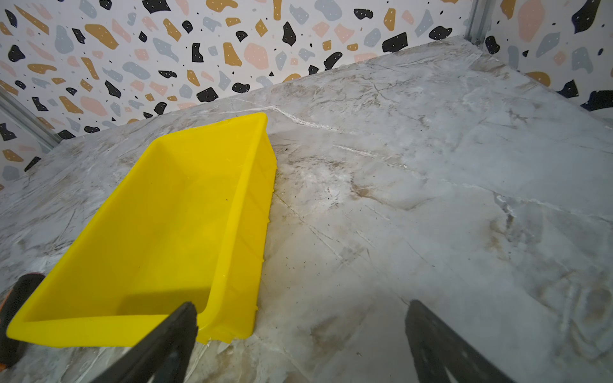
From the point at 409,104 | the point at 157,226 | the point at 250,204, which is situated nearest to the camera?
the point at 250,204

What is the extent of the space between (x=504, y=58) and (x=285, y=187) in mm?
519

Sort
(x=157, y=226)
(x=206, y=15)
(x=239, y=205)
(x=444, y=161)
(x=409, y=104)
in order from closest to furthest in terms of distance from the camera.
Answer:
(x=239, y=205) < (x=444, y=161) < (x=157, y=226) < (x=409, y=104) < (x=206, y=15)

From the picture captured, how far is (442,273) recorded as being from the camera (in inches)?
7.16

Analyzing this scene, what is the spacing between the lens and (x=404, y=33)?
19.49 inches

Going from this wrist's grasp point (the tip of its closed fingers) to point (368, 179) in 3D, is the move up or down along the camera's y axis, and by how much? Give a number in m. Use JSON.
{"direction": "up", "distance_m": 0.063}

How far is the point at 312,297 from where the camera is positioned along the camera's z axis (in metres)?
0.195

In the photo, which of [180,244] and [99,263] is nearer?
[99,263]

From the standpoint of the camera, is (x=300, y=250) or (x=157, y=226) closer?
(x=300, y=250)

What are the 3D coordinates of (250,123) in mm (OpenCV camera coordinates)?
(-69, -83, 286)

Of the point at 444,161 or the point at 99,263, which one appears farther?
the point at 444,161

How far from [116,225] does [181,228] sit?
6.7 centimetres

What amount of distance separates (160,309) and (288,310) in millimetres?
136

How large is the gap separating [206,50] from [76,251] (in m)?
0.492

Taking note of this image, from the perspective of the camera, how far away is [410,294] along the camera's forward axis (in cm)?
17.7

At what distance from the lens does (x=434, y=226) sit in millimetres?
209

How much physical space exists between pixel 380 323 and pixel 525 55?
20.71 inches

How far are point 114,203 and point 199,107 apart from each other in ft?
1.282

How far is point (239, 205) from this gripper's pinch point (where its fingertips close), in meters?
0.112

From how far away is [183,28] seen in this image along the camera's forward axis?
1.616 ft

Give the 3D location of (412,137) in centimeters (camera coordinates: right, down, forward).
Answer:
(15.2, -6.8, 29.5)

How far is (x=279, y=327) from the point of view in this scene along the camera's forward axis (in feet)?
0.609

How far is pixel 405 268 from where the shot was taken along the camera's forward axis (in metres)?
0.191

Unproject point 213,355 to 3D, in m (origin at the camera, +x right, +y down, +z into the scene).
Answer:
(-0.076, 0.133, 0.185)

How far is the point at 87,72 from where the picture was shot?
0.551 m

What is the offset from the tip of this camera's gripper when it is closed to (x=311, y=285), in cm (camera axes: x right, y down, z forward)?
(1.0, 3.3, 10.8)

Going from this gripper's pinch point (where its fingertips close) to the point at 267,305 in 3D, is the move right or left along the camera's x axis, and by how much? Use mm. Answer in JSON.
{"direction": "left", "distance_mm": 31}
